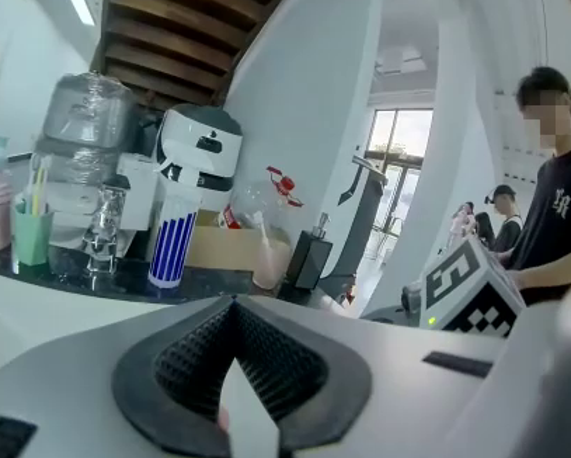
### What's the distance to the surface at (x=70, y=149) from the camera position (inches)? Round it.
I'd say 29 in.

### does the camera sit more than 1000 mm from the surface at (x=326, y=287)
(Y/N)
Y

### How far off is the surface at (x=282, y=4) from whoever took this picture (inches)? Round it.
Somewhere near 51 in.

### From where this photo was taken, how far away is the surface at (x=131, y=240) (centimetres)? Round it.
Its depth is about 95 cm.

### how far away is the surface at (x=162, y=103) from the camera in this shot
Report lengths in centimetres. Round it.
178 cm, roughly.

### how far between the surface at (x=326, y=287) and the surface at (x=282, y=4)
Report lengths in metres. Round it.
2.40 m

